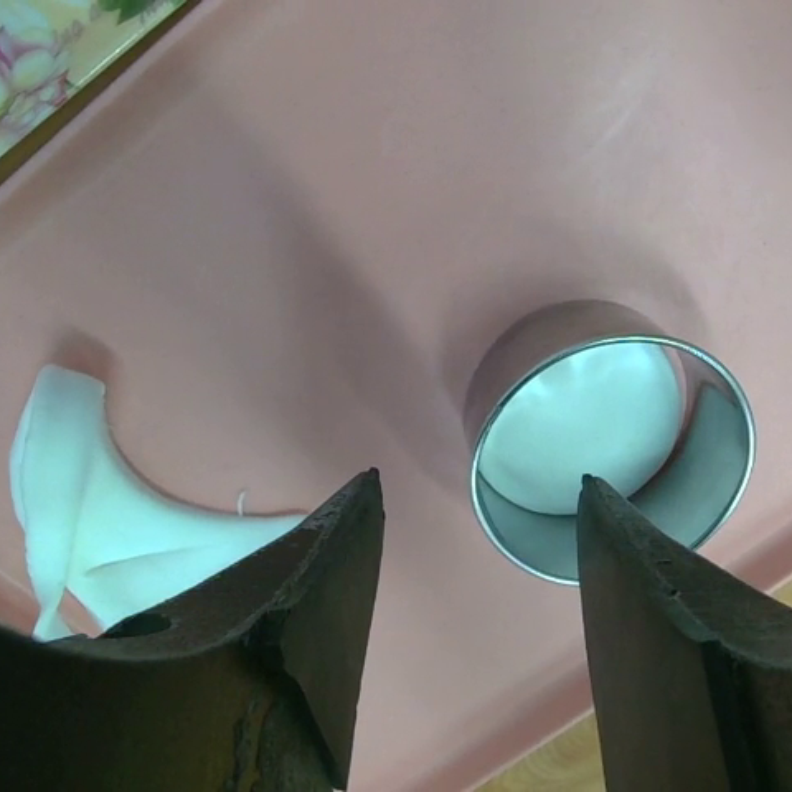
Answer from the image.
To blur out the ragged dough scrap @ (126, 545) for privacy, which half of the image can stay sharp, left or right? right
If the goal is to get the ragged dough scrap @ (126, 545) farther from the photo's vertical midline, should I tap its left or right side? right
